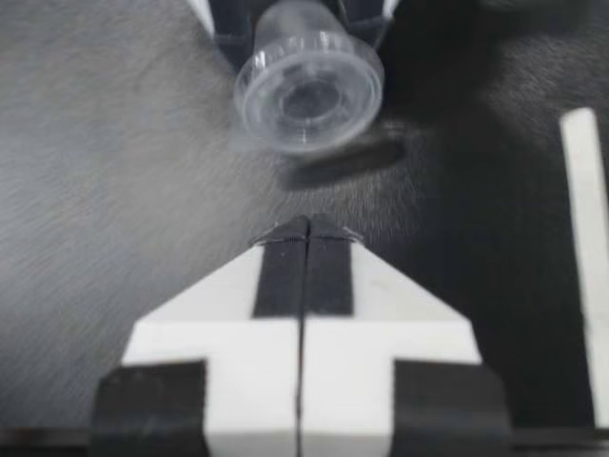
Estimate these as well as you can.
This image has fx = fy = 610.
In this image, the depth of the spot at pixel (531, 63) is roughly 18.0 cm.
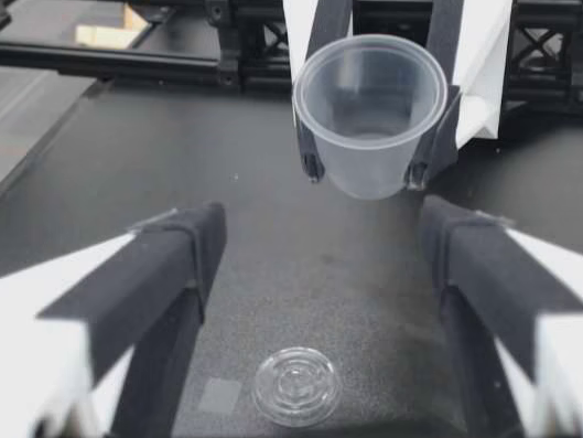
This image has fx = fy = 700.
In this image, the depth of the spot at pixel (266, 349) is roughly 38.8 cm.
